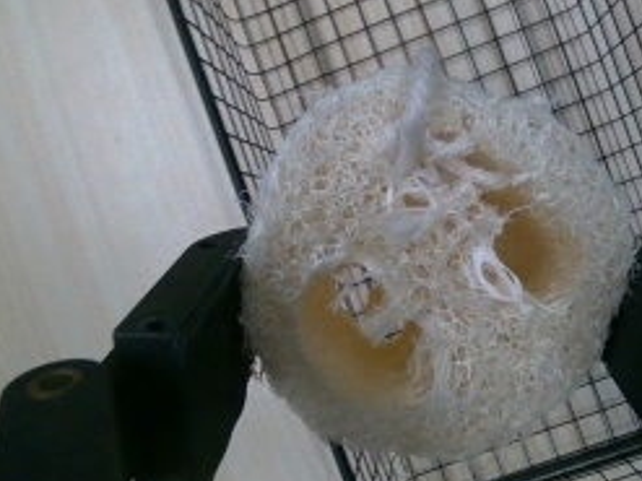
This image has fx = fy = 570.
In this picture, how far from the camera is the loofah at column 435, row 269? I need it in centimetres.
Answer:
7.0
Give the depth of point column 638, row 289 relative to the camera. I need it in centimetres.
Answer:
7.7
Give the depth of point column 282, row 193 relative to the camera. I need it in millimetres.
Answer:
70
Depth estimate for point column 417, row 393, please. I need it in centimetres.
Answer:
7.4
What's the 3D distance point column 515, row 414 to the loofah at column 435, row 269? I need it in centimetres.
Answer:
2.3
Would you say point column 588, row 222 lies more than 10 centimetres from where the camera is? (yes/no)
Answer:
no
